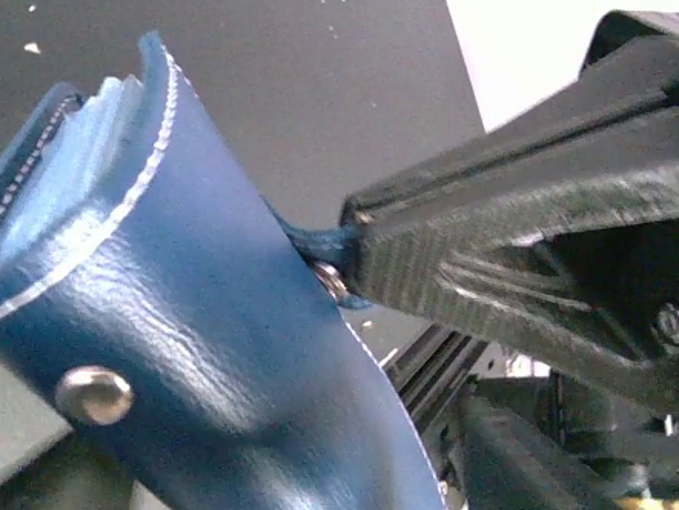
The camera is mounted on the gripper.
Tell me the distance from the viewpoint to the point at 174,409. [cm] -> 7.1cm.
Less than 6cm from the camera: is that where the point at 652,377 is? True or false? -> false
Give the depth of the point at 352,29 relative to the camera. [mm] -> It's about 452mm away.
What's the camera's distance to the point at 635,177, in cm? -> That's 9.9cm.
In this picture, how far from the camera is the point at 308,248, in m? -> Roughly 0.106m.
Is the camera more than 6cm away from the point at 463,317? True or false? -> true
